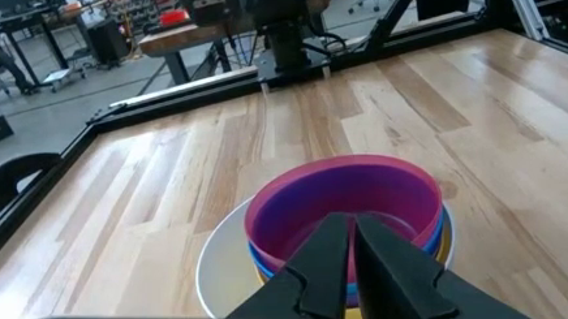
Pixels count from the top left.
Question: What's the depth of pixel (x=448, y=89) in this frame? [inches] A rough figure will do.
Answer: 22 in.

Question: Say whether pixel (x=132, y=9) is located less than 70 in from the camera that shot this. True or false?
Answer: False.

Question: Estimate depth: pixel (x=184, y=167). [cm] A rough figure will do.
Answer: 59 cm.

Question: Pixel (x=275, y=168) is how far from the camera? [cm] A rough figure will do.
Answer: 51 cm.

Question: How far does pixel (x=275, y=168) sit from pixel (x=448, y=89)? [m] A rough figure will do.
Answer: 0.26 m.

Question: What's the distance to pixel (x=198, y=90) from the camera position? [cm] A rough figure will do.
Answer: 85 cm.

